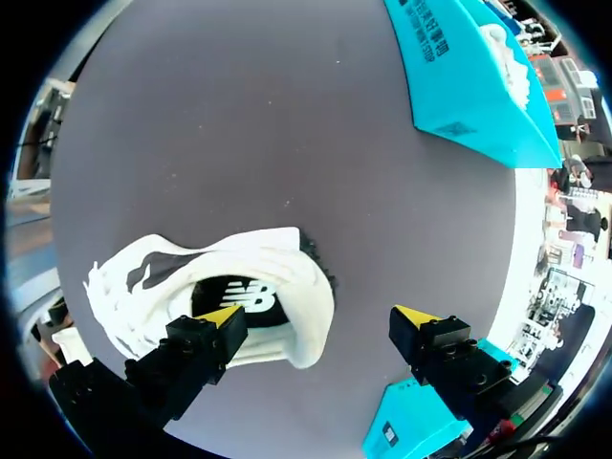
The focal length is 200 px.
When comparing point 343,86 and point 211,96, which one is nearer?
point 211,96

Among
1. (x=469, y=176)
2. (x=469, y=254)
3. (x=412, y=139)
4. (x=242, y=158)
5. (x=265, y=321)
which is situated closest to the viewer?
(x=265, y=321)

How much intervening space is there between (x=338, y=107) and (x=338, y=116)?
0.011 m

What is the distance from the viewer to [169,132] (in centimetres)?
15.2

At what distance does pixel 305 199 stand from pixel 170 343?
167mm

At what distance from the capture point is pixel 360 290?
225 millimetres

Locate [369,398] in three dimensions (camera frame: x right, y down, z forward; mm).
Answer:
(92, 299, 272)

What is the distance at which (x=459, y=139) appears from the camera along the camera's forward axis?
204mm

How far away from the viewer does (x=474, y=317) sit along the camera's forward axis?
300 mm

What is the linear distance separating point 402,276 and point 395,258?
28 mm

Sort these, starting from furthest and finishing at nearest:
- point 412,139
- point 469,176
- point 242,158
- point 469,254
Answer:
point 469,254, point 469,176, point 412,139, point 242,158

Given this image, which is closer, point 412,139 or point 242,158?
point 242,158

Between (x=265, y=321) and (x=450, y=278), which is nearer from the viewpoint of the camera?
(x=265, y=321)

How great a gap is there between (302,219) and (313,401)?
11.36 inches

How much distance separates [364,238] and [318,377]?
20.7cm

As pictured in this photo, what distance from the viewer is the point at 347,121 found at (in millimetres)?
191

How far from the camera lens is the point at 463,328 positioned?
61mm

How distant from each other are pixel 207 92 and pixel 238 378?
36.1 centimetres

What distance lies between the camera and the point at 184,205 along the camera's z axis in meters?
0.171

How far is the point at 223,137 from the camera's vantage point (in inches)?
6.63

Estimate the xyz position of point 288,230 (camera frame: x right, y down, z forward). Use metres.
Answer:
(-0.029, -0.004, 0.189)

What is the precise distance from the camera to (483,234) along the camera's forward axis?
0.866 feet

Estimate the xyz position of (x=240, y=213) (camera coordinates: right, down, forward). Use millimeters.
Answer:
(-76, -21, 185)
